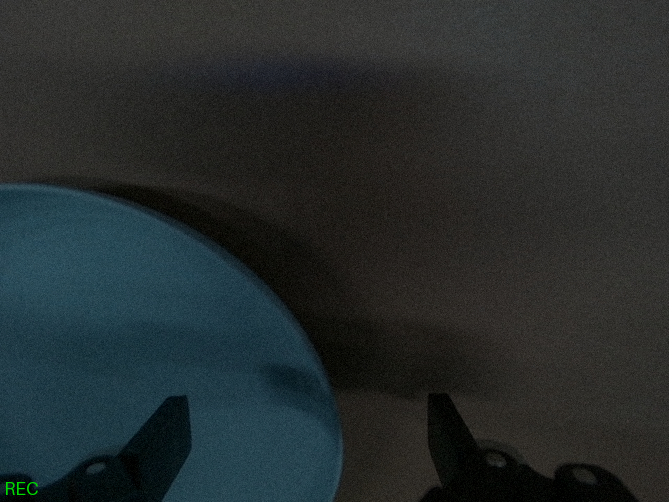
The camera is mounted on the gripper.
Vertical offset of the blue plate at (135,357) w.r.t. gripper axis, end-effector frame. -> up: 0.014 m
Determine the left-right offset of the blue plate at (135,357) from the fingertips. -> left: 0.075 m
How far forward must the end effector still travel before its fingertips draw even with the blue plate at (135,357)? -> ~0.009 m
